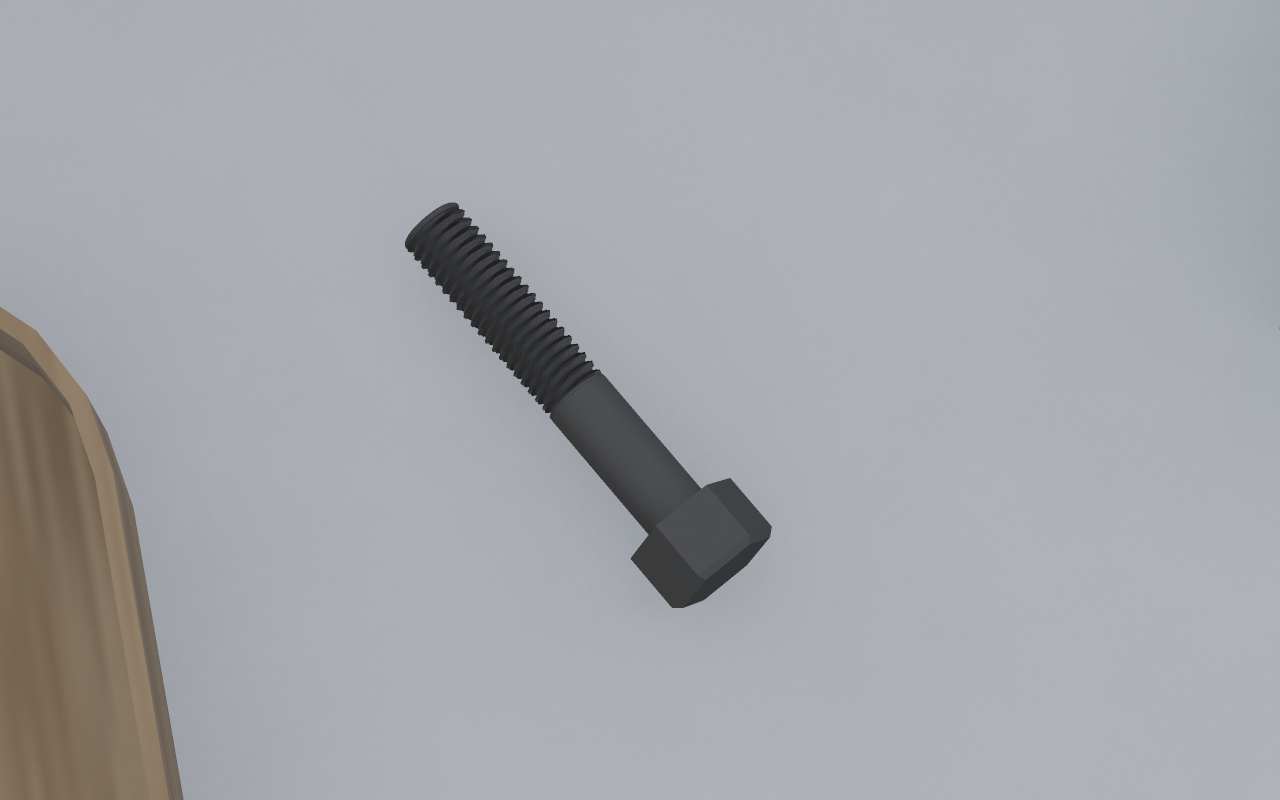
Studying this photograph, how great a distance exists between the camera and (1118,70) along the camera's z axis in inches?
21.01

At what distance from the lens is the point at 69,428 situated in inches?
20.32

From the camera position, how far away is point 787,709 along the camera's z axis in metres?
0.509

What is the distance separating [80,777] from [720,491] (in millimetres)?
96

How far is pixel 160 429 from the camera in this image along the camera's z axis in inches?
20.45

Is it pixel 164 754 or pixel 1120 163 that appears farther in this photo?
pixel 1120 163

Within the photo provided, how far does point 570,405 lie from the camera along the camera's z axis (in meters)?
0.508

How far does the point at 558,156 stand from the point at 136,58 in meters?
0.063

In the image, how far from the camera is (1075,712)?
50.9 centimetres

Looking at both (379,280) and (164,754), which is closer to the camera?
(164,754)

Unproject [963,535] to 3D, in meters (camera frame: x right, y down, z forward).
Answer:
(0.045, 0.019, 0.516)

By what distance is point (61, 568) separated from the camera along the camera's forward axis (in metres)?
0.511

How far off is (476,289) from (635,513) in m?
0.039

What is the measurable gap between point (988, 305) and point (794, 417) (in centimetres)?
3.2

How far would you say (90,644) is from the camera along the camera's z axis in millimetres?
508

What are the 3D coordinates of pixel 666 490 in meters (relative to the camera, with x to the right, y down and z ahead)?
(0.004, 0.012, 0.504)

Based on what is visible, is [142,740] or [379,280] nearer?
[142,740]
